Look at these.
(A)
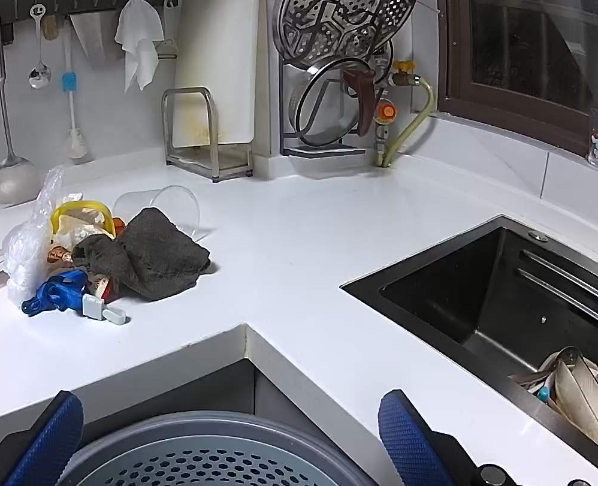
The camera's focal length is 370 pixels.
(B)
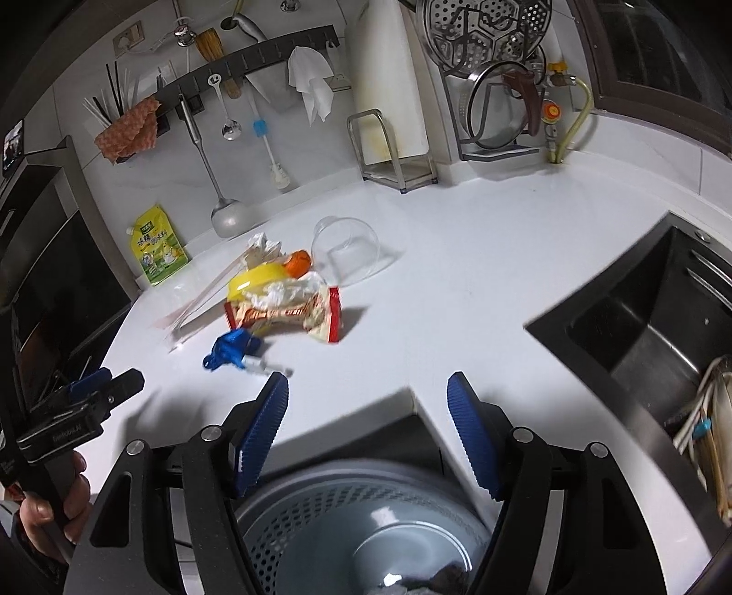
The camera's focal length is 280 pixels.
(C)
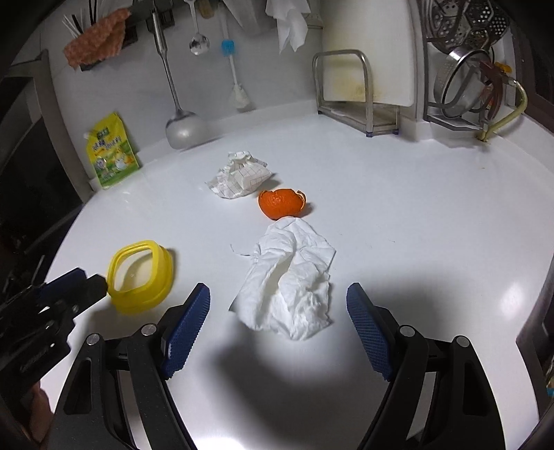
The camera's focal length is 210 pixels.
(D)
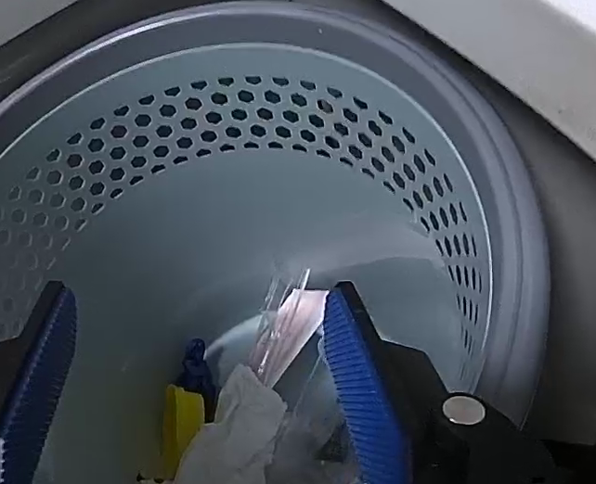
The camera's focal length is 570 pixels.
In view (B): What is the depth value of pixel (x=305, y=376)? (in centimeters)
20.9
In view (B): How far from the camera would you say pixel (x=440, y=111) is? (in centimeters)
38.2
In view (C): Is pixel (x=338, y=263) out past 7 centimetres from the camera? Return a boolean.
true
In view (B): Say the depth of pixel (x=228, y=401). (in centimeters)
20.8
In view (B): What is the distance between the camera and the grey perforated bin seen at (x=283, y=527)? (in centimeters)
22.1
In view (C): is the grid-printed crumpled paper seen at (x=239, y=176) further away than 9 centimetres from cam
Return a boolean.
true
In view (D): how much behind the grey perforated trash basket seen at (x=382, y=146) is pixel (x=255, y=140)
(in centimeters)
4.7
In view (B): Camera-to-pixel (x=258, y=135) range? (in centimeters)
50.5
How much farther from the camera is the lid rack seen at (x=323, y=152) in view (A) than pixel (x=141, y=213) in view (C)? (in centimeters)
36.2
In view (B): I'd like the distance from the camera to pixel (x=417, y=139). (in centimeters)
36.8
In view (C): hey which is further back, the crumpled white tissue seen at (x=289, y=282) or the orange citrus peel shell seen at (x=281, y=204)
orange citrus peel shell
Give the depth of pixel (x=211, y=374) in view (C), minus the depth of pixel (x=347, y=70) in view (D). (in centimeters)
-12.3
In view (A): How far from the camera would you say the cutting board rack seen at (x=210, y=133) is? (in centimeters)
58.7
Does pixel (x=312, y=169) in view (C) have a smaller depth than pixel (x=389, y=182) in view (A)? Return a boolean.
true
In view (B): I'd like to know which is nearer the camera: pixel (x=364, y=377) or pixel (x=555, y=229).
pixel (x=364, y=377)
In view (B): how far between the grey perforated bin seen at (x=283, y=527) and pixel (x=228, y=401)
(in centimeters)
15.2
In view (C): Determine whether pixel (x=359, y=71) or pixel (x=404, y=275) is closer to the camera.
pixel (x=404, y=275)
